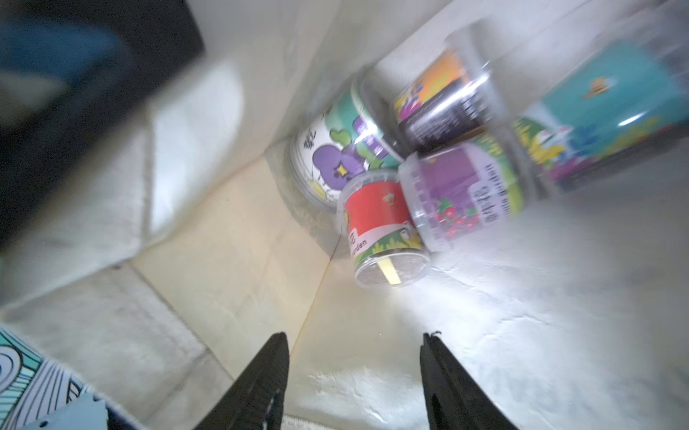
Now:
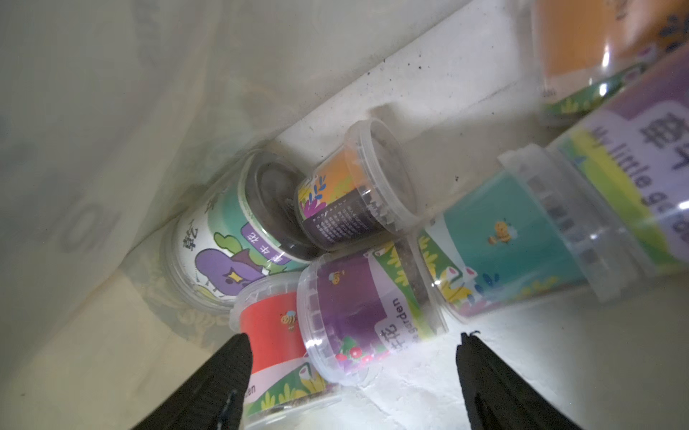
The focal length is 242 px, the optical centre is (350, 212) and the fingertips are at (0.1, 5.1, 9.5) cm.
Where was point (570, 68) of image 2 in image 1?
out of view
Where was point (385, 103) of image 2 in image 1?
[478, 19]
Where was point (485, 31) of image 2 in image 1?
out of view
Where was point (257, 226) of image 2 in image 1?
[366, 118]
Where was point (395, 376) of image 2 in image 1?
[479, 260]
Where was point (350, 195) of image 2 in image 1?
[448, 88]
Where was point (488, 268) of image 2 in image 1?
[584, 120]
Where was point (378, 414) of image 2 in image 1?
[462, 287]
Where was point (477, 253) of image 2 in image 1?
[572, 110]
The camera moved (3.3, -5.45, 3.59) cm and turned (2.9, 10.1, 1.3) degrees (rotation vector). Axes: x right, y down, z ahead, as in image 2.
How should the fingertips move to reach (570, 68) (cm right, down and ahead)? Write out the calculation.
Match in image 1: out of view, so can't triangulate
Depth by eye ≈ 10.6 cm
Right of the camera ≈ 9.6 cm
Down from the camera ≈ -5.9 cm
Offset = (right, down, depth) - fingertips = (9.6, -5.9, 10.6) - (0.1, 5.1, 9.5) = (9.5, -11.0, 1.1) cm
Would closing now pinch that exact spot? no
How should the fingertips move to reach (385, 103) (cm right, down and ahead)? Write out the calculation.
Match in image 1: (478, 19)
Lens distortion: small, but non-square pixels can throw off triangulation
Depth by eye ≈ 16.3 cm
Right of the camera ≈ 2.3 cm
Down from the camera ≈ -6.9 cm
Offset = (right, down, depth) - fingertips = (2.3, -6.9, 16.3) - (0.1, 5.1, 9.5) = (2.2, -12.0, 6.8) cm
Would closing now pinch that exact spot? no
